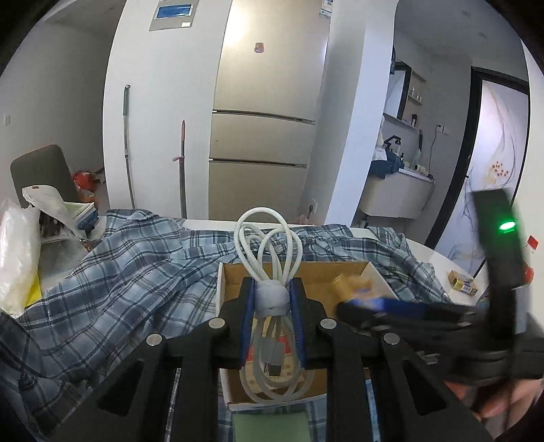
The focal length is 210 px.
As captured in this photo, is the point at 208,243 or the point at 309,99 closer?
the point at 208,243

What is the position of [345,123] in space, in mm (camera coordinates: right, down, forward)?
(462, -658, 1128)

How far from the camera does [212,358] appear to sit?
61 millimetres

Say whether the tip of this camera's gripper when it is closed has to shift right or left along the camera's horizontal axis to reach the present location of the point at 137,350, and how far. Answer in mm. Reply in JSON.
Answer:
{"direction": "left", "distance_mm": 49}

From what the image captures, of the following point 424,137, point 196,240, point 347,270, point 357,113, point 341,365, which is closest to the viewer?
point 341,365

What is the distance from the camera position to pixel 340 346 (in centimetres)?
6.6

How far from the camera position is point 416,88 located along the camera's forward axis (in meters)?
1.334

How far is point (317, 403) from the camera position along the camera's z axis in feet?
0.514

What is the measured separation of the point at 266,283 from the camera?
120mm

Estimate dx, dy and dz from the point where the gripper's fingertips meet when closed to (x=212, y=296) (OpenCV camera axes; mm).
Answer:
(-81, 57, 138)

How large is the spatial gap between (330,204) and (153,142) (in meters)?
1.352

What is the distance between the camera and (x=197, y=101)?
1.182 meters

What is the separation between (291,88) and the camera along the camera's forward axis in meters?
0.861

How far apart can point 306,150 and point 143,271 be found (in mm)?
1002

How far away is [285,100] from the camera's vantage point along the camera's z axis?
2.926 ft

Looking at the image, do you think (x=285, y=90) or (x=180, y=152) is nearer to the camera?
(x=285, y=90)

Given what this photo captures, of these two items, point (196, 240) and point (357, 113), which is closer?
point (196, 240)

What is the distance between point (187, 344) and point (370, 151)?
143.9 cm

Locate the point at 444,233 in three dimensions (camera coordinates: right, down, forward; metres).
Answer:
(1.674, 0.038, 1.511)

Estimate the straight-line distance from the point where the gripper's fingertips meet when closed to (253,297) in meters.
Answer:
0.022

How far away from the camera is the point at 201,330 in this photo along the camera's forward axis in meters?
0.072

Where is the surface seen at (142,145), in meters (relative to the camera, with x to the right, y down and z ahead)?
(-0.956, -0.620, 1.241)

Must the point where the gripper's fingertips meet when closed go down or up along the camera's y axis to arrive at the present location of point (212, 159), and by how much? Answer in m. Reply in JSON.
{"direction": "up", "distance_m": 0.387}

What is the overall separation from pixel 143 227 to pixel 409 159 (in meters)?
2.311

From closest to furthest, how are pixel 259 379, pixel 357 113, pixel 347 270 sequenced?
pixel 259 379 → pixel 347 270 → pixel 357 113

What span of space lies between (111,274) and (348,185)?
4.455ft

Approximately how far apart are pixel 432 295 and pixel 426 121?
7.218 feet
